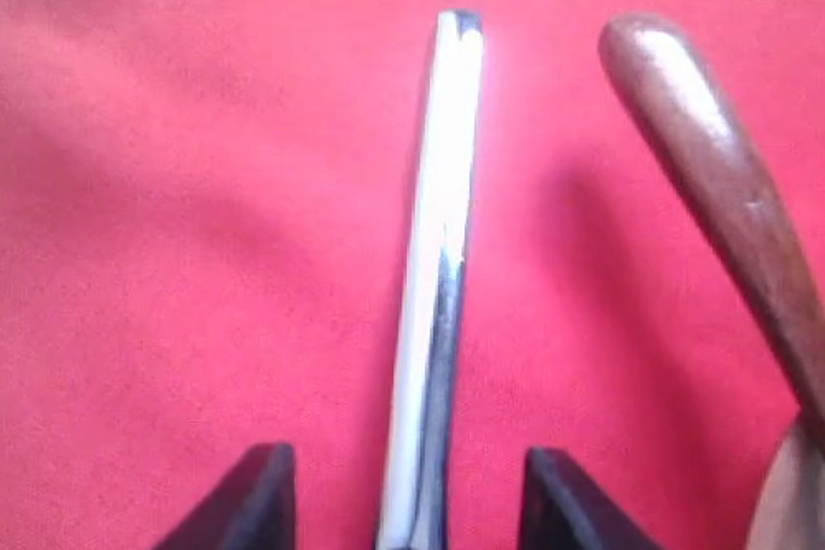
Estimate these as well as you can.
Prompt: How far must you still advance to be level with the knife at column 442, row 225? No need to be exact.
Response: 4 cm

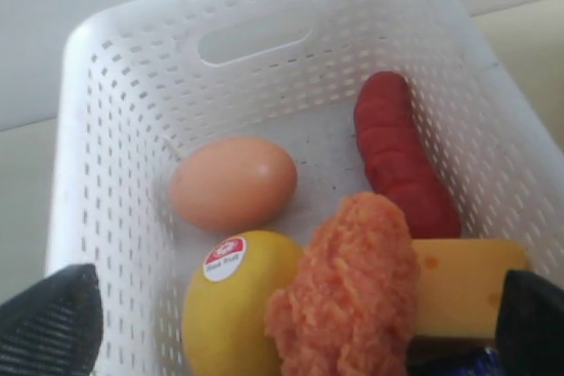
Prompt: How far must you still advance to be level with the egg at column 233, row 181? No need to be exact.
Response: 10 cm

